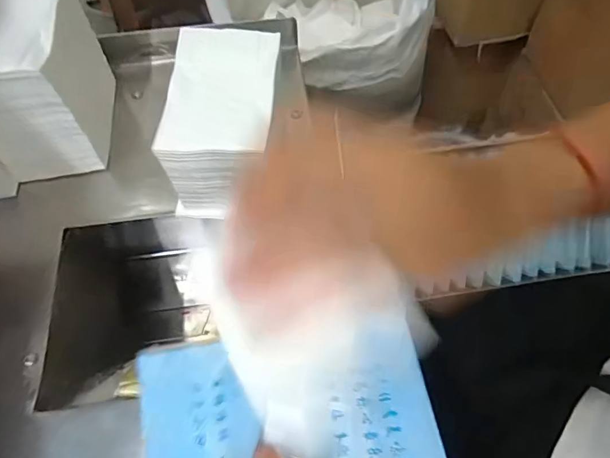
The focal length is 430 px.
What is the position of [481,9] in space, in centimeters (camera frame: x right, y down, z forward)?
(36.7, -45.3, 90.5)

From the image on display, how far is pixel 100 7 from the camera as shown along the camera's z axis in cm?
138.9

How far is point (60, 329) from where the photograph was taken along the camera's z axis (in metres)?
0.39

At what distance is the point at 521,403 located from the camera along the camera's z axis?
0.37 meters

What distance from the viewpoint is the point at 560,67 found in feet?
2.48

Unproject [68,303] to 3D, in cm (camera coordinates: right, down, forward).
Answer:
(-21.9, 6.9, 40.1)

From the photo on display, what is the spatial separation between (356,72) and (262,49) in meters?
0.40

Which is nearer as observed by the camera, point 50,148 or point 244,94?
point 244,94

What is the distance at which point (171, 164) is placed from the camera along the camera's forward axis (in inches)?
10.32

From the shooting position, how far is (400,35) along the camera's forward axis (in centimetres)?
59.5

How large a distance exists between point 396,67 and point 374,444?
0.55 metres

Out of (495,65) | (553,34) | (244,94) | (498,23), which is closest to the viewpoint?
(244,94)

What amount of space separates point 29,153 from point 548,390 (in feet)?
1.49

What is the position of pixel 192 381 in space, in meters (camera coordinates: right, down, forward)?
(-0.066, 0.090, 0.254)

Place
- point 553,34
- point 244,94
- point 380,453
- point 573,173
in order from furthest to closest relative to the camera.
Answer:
1. point 553,34
2. point 244,94
3. point 380,453
4. point 573,173

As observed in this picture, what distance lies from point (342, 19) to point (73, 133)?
2.135 feet

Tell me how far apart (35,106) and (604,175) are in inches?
14.53

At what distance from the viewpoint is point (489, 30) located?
93.6 cm

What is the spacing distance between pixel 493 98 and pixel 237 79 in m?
1.03

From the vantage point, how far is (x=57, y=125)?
29.5 cm

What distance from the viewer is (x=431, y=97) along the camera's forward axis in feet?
3.81
